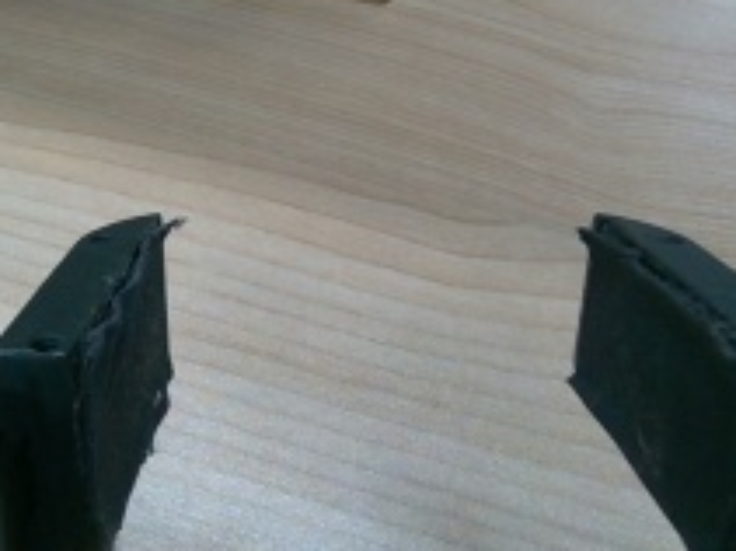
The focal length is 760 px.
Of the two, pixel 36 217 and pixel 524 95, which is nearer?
pixel 36 217

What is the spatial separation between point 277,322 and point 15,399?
9.2 centimetres

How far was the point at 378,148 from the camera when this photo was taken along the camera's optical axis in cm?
18.9

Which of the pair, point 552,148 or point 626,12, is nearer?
point 552,148

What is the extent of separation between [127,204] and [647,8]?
165 mm

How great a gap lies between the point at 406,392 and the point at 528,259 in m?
0.044

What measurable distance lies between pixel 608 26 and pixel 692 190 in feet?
0.211

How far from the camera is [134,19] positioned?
21.2 centimetres

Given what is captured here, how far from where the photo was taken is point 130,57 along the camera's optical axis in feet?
0.662

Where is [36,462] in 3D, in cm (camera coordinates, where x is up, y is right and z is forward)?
(-1.7, -3.1, 6.9)

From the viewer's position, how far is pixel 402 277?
167mm

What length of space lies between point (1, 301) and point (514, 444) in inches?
4.24

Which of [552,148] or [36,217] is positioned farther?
[552,148]

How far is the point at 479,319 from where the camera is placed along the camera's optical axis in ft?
0.532

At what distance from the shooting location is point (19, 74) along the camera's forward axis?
19.5 centimetres

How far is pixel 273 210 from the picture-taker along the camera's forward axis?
6.88 inches

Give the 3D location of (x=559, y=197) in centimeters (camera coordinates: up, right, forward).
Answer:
(1.9, 4.5, 18.4)

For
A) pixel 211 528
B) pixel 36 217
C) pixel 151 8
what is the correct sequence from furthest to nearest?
pixel 151 8
pixel 36 217
pixel 211 528

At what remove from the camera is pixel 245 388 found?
0.148 m

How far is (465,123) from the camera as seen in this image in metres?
0.196

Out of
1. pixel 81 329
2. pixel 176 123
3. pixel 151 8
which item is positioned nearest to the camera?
pixel 81 329

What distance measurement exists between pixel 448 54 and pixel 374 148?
0.044 m

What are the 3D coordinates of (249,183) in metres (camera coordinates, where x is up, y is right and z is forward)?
(0.022, -0.029, 0.179)
